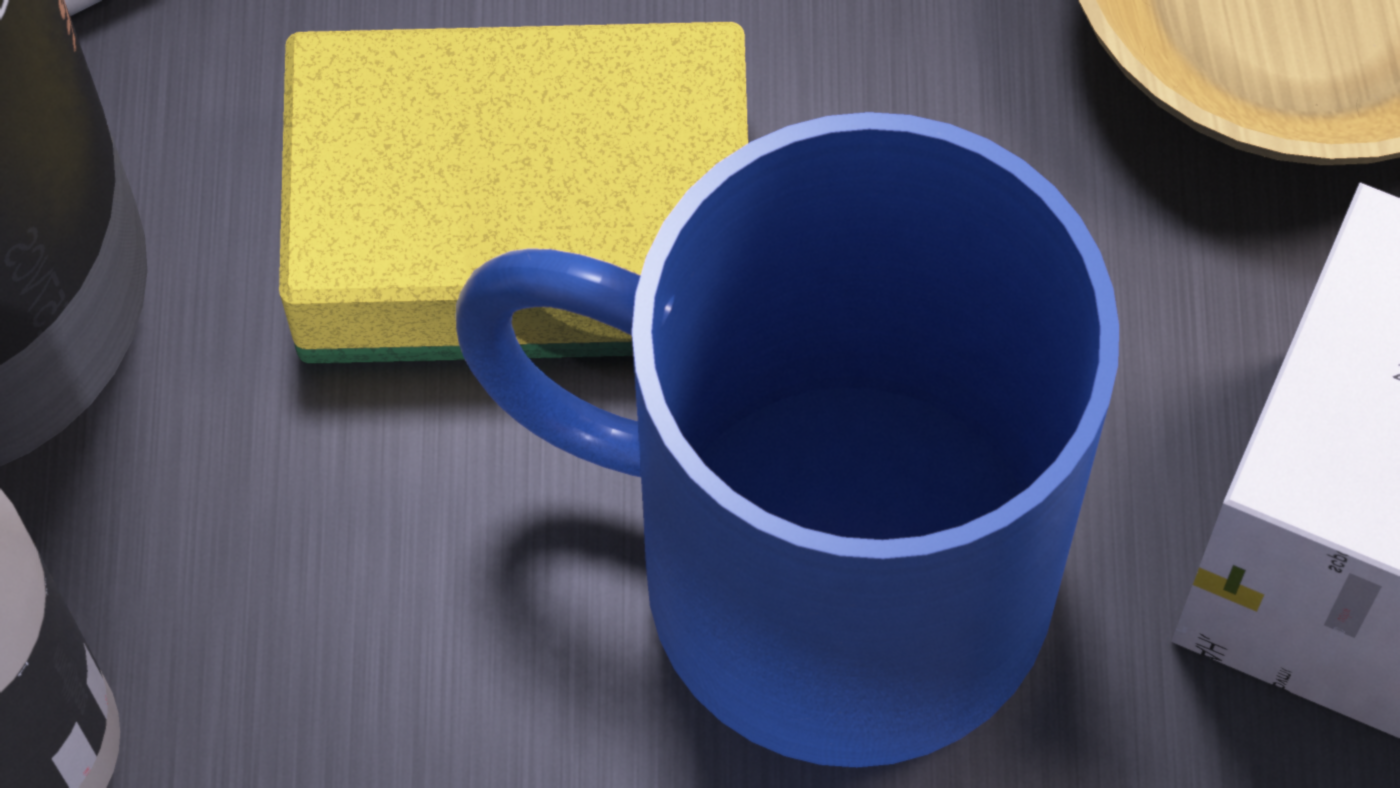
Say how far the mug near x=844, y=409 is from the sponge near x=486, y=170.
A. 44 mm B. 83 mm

B

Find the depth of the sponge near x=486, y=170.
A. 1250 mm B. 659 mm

B

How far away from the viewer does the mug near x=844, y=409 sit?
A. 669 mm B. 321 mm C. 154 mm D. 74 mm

A

